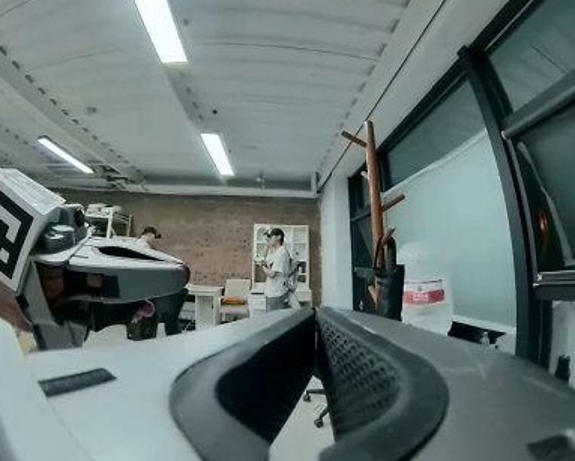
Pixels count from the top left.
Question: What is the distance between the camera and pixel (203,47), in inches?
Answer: Somewhere near 58.9 inches.

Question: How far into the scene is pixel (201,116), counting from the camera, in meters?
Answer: Approximately 2.524 meters.

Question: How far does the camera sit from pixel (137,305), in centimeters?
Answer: 20.5 centimeters.

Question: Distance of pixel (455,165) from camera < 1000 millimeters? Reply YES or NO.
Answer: NO.

